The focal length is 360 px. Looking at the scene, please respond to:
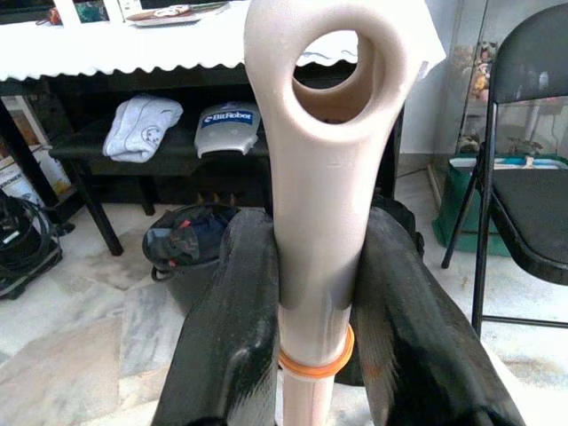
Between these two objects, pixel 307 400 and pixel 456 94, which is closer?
pixel 307 400

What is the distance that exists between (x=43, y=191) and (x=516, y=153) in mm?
1763

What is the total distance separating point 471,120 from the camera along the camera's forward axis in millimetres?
1232

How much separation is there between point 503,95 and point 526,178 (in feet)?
0.66

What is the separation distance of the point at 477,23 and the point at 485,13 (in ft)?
0.10

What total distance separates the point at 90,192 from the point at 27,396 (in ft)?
1.91

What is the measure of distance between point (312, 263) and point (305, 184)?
19 millimetres

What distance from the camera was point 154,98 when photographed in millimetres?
1002

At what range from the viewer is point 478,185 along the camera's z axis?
827 millimetres

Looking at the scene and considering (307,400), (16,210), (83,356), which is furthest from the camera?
(16,210)

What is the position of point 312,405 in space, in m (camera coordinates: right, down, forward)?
(0.009, 0.065, 0.121)

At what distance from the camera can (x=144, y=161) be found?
99.0cm

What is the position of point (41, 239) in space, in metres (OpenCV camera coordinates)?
(-0.833, 0.094, 1.229)

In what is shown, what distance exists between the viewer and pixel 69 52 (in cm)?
90.8

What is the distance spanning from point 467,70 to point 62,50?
1.18 metres

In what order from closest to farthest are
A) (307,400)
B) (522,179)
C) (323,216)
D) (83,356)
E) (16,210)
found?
(323,216), (307,400), (522,179), (83,356), (16,210)

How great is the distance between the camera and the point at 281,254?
8.1cm

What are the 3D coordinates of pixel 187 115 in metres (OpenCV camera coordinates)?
(-0.286, -0.277, 1.052)

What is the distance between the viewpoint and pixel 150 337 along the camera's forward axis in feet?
3.30

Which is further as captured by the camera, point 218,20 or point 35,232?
point 35,232

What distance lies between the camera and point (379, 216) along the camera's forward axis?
0.300 feet

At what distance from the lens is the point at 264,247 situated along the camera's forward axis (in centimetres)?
8.1

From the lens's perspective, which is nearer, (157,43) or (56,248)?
(157,43)
